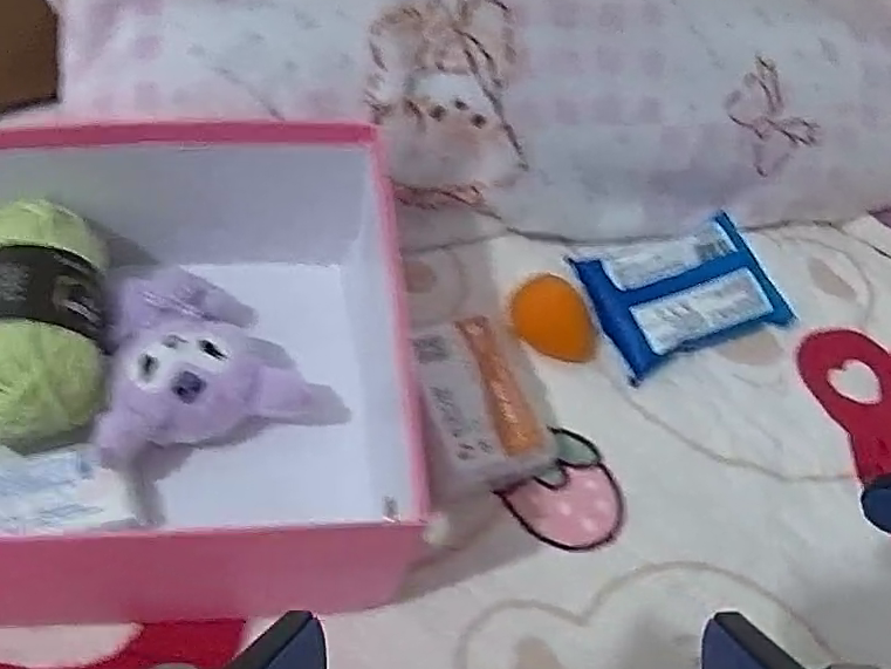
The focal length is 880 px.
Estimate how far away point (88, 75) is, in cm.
40.1
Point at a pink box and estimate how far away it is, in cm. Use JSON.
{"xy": [74, 569], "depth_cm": 29.9}
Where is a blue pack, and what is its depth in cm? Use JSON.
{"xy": [683, 297], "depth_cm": 51.0}
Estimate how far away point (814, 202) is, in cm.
57.0
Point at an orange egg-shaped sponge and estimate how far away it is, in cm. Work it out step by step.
Location: (554, 318)
Endpoints: (531, 277), (569, 362)
Size in the image = sqrt((569 - 531)**2 + (362 - 277)**2) = 93 px
Physical size ~ 5.2 cm
Depth = focal length * physical size / size in the image = 880 * 5.2 / 93 = 49.2 cm
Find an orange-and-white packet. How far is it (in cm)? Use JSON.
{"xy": [484, 405], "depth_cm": 43.4}
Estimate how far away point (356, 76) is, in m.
0.43
